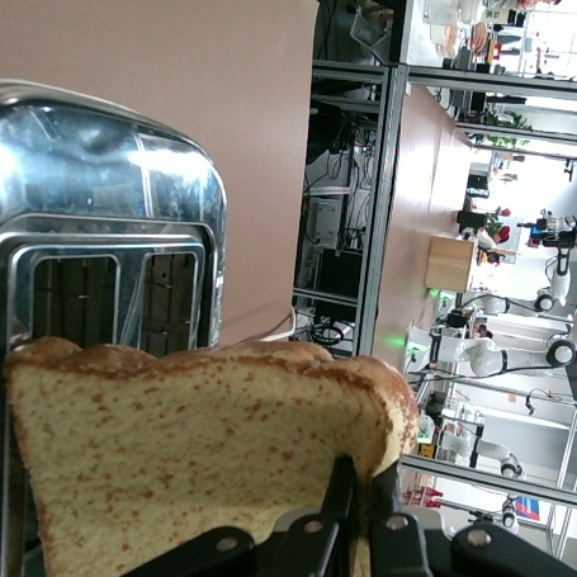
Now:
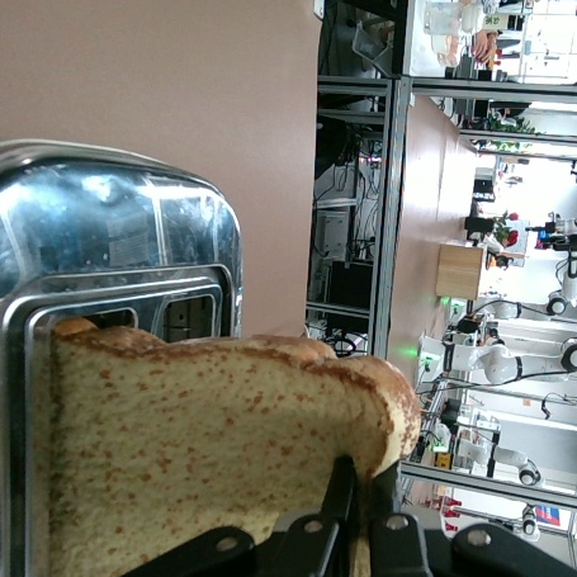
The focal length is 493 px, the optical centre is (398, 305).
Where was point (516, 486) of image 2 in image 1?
[497, 477]
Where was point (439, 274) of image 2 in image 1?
[429, 266]
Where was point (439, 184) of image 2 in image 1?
[432, 177]
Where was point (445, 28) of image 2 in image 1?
[444, 18]
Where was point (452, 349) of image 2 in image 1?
[438, 340]
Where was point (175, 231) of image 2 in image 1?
[160, 185]
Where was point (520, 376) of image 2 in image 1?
[505, 369]
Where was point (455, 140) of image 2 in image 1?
[451, 132]
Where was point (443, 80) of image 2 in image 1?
[440, 70]
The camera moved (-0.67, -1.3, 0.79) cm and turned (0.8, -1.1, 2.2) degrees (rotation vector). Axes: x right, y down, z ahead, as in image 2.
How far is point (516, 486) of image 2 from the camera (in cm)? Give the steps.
In image 1: (497, 477)
Lens distortion: small
With the camera's turn undone = (497, 477) rotated by (-0.8, 1.1, -2.2) degrees = (514, 481)
Disparity in y = 481 - 486 = -5 px, too small to triangulate
Depth ≈ 151.2 cm
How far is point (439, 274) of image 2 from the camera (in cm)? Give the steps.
In image 1: (429, 266)
Lens distortion: small
With the camera's turn undone = (429, 266) rotated by (-0.8, 1.1, -2.2) degrees = (437, 272)
Disparity in x = 437 - 439 = -2 px, too small to triangulate
Depth ≈ 221.5 cm
